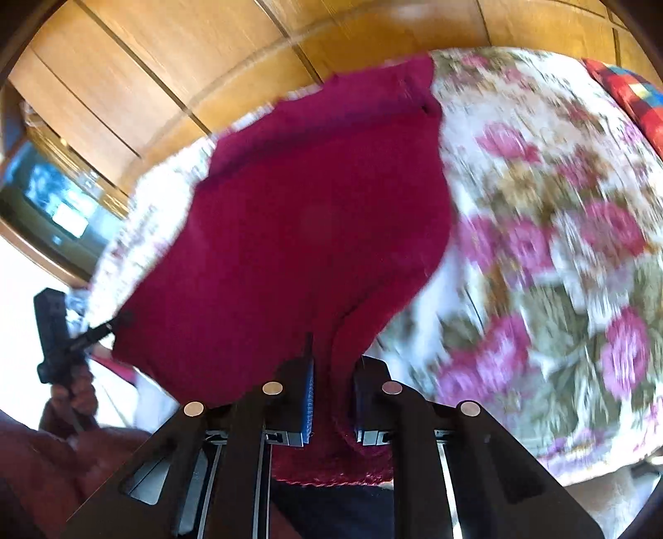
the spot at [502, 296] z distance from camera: 0.124 metres.
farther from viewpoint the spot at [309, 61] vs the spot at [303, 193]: The spot at [309, 61].
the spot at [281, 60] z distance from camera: 0.414 metres.
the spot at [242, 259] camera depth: 0.225 metres.
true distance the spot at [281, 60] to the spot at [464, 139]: 0.479 metres.
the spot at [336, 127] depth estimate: 0.257 metres.
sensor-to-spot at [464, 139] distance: 0.197 metres.
